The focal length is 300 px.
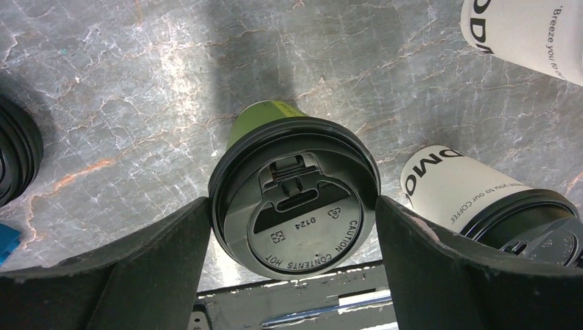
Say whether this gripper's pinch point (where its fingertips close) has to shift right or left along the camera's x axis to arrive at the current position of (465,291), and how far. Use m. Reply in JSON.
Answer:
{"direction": "right", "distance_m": 0.042}

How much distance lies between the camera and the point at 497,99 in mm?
271

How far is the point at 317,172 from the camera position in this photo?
0.14 meters

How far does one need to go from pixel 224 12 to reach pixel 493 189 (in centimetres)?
21.9

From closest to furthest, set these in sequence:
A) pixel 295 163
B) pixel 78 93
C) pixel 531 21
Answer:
1. pixel 295 163
2. pixel 531 21
3. pixel 78 93

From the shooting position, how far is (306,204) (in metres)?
0.14

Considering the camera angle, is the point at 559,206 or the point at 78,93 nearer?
the point at 559,206

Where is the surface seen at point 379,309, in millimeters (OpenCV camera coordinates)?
(109, 186, 385)

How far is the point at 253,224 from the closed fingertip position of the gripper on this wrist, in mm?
23

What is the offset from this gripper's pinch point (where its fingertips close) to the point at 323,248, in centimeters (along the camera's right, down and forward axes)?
(1.6, 2.4, 0.2)

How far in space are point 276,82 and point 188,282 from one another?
0.16 metres

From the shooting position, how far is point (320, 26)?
0.22 metres

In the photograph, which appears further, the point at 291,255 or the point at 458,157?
the point at 458,157

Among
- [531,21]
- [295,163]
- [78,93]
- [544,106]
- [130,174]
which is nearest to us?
[295,163]

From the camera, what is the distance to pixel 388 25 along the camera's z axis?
225 millimetres

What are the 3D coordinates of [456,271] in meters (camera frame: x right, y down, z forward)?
(0.040, 0.026, 0.074)

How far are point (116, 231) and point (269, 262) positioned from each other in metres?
0.19

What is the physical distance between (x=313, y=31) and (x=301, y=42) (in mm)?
11

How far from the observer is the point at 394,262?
0.12m

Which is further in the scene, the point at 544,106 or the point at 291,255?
the point at 544,106

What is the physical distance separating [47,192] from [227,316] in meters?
0.22

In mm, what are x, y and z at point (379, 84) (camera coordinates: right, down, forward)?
(69, -67, 245)

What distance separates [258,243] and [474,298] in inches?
3.79

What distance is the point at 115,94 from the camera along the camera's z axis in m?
0.21

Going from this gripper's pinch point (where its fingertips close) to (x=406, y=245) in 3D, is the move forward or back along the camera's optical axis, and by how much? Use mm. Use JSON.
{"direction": "back", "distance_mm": 44}

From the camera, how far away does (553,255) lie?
197 millimetres

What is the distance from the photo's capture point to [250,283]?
0.33 metres
